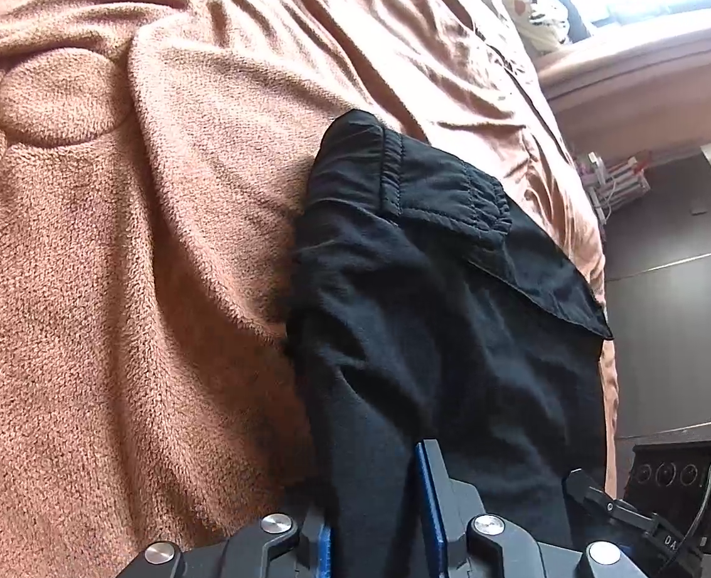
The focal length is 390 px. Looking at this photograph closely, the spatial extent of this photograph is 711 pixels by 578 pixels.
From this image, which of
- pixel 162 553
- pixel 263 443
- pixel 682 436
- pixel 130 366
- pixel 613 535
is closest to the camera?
pixel 162 553

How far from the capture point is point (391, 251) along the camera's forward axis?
121 mm

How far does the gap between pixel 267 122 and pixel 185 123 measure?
39 mm

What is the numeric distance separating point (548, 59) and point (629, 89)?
0.353 metres

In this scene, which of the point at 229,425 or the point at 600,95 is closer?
the point at 229,425

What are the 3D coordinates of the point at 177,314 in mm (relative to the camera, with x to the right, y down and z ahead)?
(-49, 6, 99)

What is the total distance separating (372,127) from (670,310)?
5.281ft

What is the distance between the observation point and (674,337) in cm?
111.3

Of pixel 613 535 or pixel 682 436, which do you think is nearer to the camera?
pixel 613 535

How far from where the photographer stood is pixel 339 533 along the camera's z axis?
82 mm

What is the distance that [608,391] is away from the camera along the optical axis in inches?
21.90

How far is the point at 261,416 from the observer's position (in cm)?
10.7

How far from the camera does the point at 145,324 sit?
0.090 m

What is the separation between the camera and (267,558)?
6.3cm

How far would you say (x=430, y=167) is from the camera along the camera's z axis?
14.3 cm

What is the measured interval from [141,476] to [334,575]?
0.054 m

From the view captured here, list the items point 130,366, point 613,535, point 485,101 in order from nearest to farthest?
1. point 130,366
2. point 613,535
3. point 485,101

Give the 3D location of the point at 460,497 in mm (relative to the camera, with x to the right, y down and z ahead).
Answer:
(26, 51, 84)

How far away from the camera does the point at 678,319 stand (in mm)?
1127

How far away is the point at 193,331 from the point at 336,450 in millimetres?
51

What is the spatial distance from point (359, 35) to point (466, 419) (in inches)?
10.69

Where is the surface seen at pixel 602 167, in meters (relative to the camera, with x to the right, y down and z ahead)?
(0.942, -0.513, 1.241)

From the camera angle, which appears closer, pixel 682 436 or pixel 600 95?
pixel 682 436
